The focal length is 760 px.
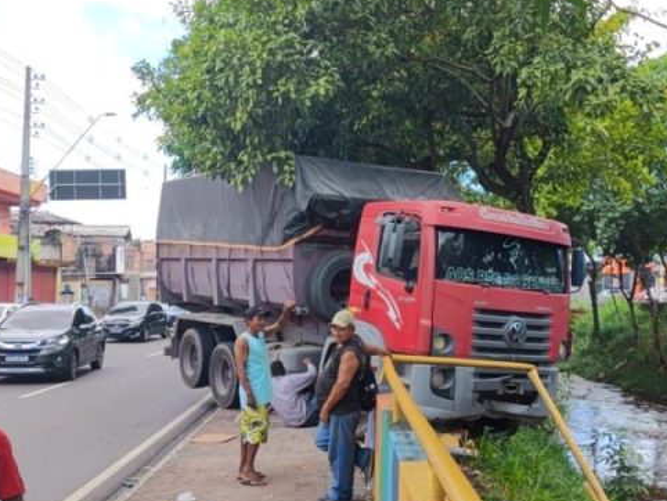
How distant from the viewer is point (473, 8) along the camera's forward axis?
10.4 meters

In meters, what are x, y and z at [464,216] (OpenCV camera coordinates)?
(1.43, -0.37, 8.34)

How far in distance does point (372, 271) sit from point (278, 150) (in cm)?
253

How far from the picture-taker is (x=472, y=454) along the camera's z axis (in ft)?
23.9

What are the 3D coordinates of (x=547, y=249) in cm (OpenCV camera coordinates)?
(253, -1, 897)

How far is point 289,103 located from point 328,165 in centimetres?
97

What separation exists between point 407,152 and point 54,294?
3532cm

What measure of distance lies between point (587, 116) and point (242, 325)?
5.78m

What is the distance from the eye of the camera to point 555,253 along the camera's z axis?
903 centimetres

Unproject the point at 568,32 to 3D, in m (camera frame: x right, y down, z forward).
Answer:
(2.97, -2.75, 9.65)

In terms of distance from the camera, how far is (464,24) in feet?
34.9

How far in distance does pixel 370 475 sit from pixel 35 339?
1041 centimetres

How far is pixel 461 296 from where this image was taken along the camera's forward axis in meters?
8.11

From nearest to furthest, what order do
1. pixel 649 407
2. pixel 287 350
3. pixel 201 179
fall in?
1. pixel 287 350
2. pixel 201 179
3. pixel 649 407

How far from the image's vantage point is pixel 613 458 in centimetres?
1021

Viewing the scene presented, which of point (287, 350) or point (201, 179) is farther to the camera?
point (201, 179)

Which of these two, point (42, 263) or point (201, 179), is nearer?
point (201, 179)

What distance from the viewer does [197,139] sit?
10.8 m

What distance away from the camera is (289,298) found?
10121mm

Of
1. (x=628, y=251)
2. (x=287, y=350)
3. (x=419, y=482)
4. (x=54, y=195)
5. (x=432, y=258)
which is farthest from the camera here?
(x=54, y=195)

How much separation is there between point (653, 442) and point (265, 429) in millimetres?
8271

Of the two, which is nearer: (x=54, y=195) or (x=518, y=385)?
(x=518, y=385)

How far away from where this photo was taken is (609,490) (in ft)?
27.7
